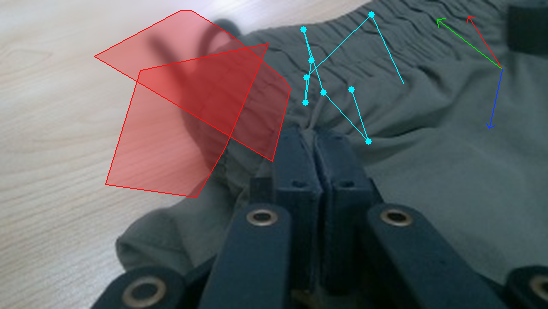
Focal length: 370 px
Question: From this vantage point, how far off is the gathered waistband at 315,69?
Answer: I'd estimate 0.142 metres.

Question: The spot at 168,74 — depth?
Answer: Its depth is about 0.198 metres.

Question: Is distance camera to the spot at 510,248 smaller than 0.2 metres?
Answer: Yes.

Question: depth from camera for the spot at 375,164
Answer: I'd say 0.129 metres.

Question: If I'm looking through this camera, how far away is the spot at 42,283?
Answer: About 0.141 metres from the camera.

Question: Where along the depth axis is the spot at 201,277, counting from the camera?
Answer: Roughly 0.066 metres.

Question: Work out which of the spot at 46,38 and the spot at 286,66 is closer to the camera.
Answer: Pretty sure it's the spot at 286,66.

